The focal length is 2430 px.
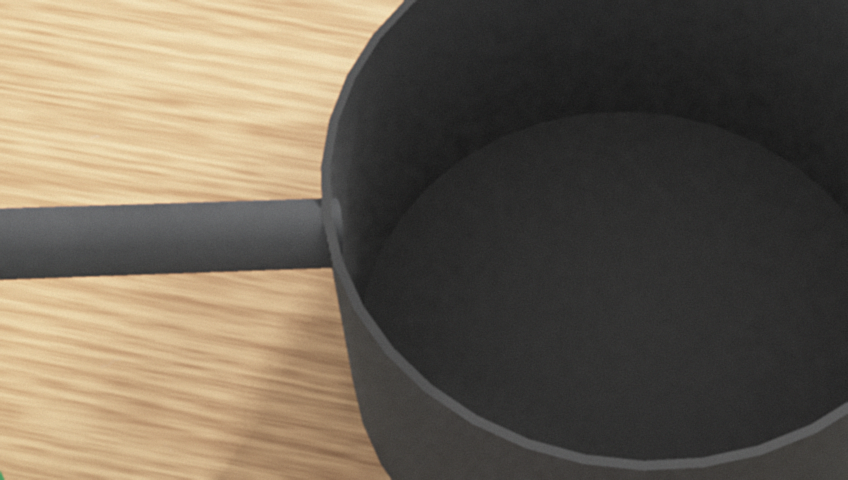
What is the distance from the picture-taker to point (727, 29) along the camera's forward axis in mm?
838

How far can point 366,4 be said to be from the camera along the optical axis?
36.49 inches

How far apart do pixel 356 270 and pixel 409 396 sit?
0.353ft

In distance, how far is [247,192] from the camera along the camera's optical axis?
0.887 m

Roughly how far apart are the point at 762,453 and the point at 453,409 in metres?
0.091

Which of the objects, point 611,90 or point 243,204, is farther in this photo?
point 611,90

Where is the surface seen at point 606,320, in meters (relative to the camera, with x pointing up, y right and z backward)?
(-0.028, 0.064, -0.851)

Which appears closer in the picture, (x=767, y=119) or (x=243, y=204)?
(x=243, y=204)

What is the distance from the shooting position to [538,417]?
0.833m

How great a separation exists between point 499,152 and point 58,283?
0.545 ft

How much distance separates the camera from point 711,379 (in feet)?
2.751

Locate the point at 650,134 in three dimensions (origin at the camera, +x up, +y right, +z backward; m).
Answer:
(0.039, 0.083, -0.888)

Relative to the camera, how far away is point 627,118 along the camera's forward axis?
892 mm

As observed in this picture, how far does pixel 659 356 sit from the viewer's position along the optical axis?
0.843 meters

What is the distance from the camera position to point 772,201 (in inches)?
34.36

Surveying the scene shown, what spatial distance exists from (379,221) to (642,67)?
0.110 meters

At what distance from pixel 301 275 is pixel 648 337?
126 millimetres

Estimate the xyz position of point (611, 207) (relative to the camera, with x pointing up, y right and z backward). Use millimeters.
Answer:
(12, 67, -874)

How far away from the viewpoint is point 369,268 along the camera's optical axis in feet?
2.811

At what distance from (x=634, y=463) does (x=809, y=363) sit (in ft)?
0.516
